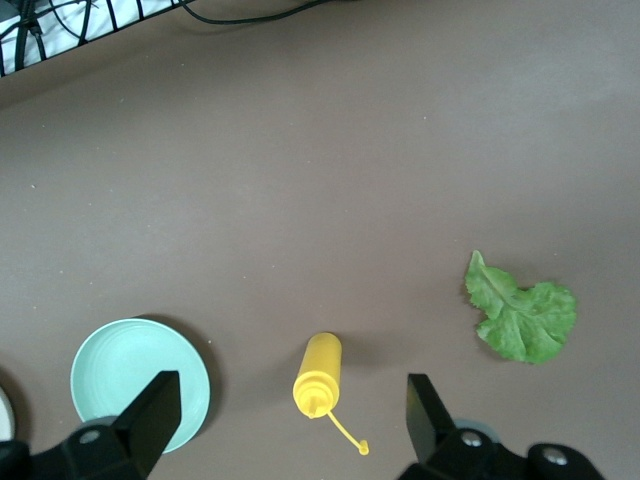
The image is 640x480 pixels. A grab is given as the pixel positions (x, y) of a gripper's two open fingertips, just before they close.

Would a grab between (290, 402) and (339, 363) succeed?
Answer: Yes

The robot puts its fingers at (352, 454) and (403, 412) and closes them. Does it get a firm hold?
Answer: No

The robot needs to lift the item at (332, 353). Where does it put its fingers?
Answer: [[283, 386], [348, 400]]

